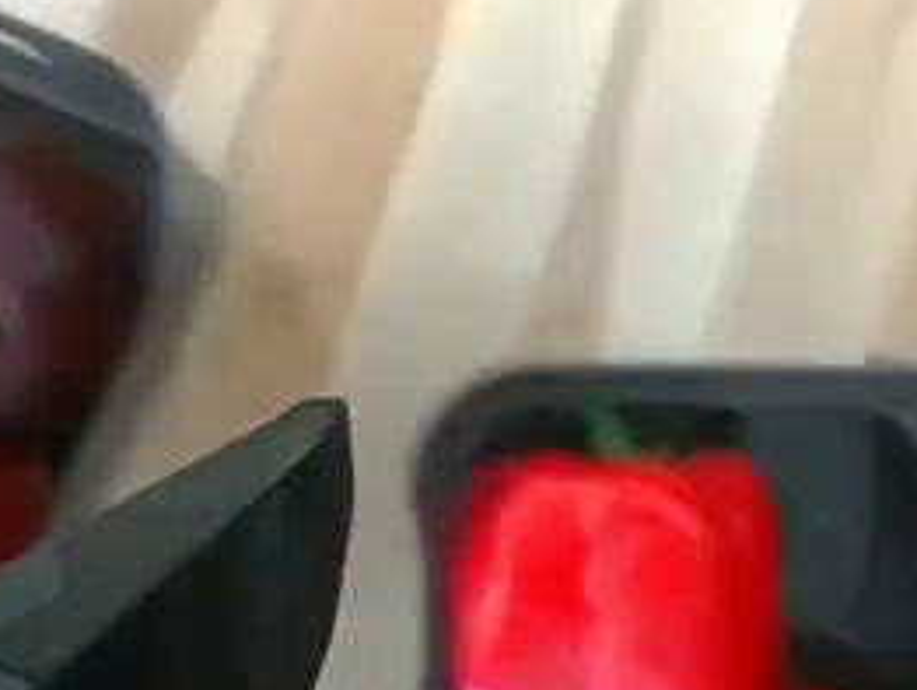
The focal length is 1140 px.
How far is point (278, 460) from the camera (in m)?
0.090
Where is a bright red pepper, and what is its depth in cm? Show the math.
Pixel: (621, 551)
Edges: (453, 642), (778, 642)
Span in the image = 778 - 453 = 325 px
True span: about 6.6 cm
Depth = focal length * true span / span in the image = 1140 * 6.6 / 325 = 23.2 cm
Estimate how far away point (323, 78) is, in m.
0.303
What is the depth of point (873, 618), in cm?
30.2
